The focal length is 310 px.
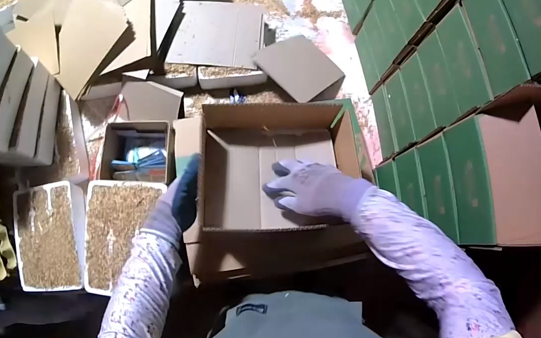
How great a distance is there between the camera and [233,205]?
1.733ft

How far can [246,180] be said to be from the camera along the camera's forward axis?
550 millimetres

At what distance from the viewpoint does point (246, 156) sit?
565 mm

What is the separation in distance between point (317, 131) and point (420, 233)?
30.1 cm

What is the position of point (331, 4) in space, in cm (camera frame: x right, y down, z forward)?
(21.2, -55.6, 92.9)

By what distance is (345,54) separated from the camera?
888mm

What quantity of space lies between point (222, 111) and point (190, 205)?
6.57 inches

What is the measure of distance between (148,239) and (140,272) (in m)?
0.057

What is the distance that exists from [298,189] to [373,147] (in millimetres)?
462

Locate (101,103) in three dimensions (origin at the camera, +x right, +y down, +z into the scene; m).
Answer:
(-0.486, -0.174, 0.775)

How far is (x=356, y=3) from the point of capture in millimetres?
840

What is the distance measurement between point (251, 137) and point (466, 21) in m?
0.460

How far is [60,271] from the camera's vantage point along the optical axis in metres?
0.513

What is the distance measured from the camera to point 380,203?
0.382m

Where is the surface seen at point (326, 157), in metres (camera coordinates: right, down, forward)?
(0.106, -0.020, 0.577)

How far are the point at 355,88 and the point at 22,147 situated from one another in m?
0.910

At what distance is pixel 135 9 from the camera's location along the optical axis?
685 millimetres

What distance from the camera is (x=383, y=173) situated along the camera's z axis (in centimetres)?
68.5

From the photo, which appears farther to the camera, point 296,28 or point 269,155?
point 296,28
